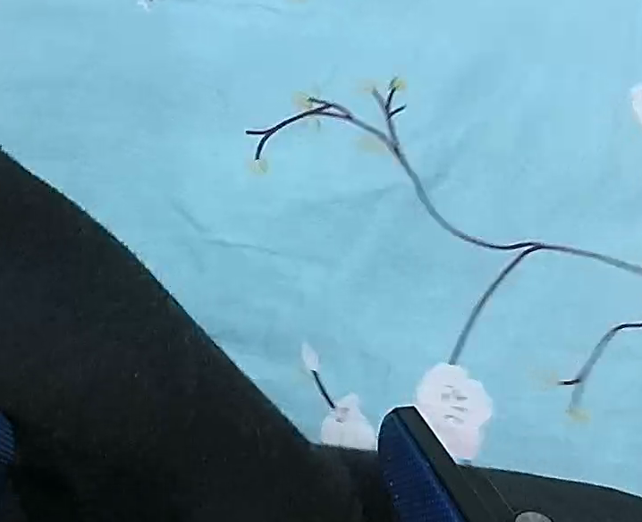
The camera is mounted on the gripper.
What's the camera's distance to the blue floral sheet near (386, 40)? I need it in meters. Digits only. 0.214
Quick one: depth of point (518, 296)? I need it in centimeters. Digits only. 19.6
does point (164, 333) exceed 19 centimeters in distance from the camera no
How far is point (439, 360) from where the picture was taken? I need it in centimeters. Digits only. 18.5
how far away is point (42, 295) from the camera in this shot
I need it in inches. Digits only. 5.5
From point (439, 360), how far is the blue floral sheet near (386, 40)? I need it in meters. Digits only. 0.126
